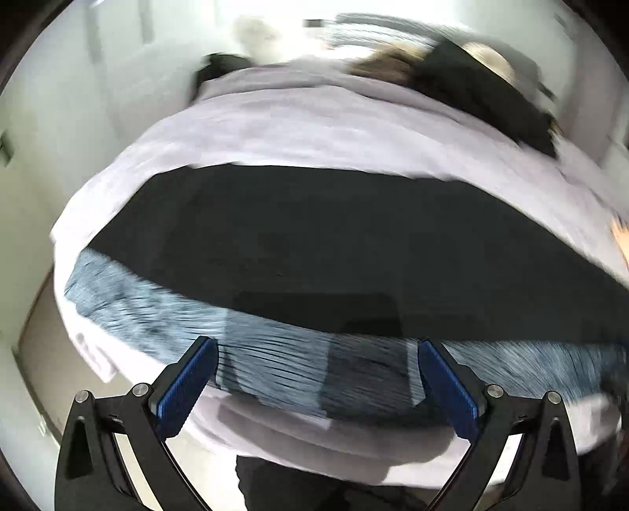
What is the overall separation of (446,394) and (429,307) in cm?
5.9

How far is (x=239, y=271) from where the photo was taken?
0.438 feet

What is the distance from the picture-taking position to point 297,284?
5.11 inches

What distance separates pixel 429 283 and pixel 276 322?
0.293 ft

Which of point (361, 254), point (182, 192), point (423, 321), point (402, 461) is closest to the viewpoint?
point (402, 461)

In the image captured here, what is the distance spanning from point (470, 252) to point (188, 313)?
18.5 cm

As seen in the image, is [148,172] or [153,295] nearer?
[153,295]

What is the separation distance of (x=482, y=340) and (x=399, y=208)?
0.108 metres

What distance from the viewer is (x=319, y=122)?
0.943 feet

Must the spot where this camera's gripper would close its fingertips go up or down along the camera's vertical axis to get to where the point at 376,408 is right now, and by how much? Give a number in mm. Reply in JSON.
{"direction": "down", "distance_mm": 28}

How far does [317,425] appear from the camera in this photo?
93 millimetres

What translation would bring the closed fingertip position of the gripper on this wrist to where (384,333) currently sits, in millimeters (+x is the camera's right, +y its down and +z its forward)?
(33, -2, -18)

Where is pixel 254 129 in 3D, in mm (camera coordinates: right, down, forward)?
(-81, -181, 273)

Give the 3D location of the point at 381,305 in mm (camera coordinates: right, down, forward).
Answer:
(33, 19, 123)

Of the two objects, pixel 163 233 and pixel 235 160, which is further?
pixel 235 160

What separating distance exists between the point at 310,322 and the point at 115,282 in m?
0.137

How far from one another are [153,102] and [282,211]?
146.2 cm

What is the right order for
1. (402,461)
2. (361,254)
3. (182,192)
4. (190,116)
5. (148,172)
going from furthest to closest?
(190,116) > (148,172) > (182,192) > (361,254) > (402,461)

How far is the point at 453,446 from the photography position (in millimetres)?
82

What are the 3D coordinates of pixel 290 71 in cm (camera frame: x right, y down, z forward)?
(-6.7, -49.4, 46.1)

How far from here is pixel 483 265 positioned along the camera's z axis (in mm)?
142

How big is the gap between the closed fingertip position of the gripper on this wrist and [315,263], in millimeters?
38

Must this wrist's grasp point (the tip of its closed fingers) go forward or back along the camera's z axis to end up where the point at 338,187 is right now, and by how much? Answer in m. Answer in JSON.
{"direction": "forward", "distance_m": 0.051}

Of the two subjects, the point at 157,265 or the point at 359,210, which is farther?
the point at 359,210

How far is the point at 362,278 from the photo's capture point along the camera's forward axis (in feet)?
0.436

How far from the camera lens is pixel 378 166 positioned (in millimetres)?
221

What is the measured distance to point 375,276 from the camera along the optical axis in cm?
13.4
